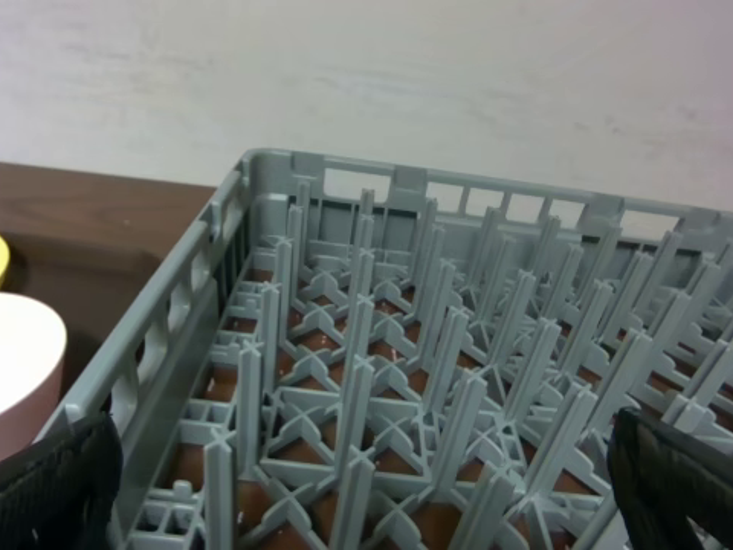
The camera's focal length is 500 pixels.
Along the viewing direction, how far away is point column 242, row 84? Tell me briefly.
I'd estimate 54.3 cm.
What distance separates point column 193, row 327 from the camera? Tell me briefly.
Looks like 29.5 cm.
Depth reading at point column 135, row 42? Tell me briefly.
Roughly 51.9 cm from the viewpoint.
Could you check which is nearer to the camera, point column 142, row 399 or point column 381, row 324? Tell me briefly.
It's point column 142, row 399.
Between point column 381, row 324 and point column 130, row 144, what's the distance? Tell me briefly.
Around 39.7 cm, point to point.
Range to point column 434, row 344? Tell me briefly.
Depth: 35.3 cm.
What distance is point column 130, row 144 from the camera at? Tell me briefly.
Estimated at 57.2 cm.
